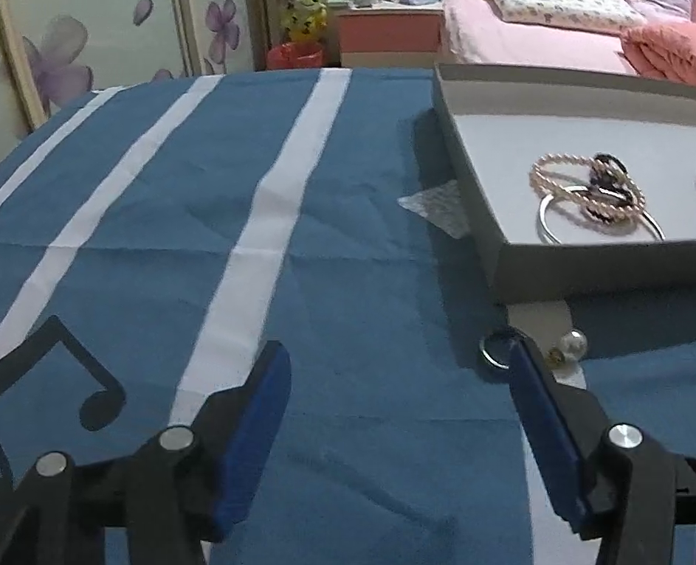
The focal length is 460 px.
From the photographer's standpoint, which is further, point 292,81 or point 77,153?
point 292,81

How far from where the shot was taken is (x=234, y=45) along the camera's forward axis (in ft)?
5.54

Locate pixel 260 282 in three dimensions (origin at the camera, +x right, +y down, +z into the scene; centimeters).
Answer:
(-4.1, 0.1, 20.9)

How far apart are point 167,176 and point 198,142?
0.150 ft

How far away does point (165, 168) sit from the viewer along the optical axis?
28.9 centimetres

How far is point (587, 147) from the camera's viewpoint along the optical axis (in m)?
0.27

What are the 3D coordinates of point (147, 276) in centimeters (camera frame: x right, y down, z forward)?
(-10.2, -0.1, 21.6)

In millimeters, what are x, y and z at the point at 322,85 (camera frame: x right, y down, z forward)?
(-25, -170, 369)

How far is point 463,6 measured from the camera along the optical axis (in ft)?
5.31

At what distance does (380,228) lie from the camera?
229mm

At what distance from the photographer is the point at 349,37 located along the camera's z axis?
1754 millimetres

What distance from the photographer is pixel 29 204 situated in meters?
0.28

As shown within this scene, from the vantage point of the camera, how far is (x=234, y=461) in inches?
3.09

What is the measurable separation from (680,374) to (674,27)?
4.626ft

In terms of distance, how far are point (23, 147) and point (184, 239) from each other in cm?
28.9

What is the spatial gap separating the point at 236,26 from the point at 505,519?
201.1 centimetres

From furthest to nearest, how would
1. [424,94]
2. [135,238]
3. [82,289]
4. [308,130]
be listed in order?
[424,94] → [308,130] → [135,238] → [82,289]

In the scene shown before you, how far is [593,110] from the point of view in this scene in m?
0.30

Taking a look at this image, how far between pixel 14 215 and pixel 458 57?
141.9 cm

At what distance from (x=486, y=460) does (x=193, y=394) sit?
11.2 centimetres

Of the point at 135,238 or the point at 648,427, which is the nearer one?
the point at 648,427

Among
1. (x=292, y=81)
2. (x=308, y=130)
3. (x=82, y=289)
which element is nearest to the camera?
(x=82, y=289)
